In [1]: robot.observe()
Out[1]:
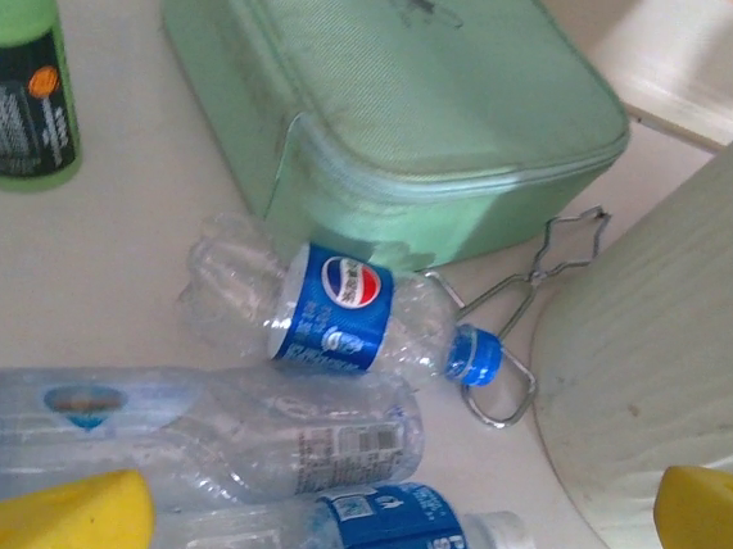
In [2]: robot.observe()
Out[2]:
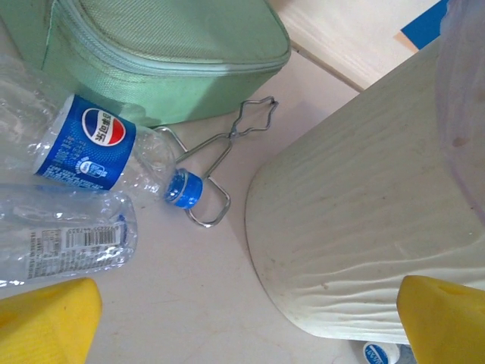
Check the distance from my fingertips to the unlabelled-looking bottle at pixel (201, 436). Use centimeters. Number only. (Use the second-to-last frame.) 10.8
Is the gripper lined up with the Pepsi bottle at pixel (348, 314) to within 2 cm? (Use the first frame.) No.
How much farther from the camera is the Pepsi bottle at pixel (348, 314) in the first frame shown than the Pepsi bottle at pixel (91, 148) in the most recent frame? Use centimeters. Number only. 3.9
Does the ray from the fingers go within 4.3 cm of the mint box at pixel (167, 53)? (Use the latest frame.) No.
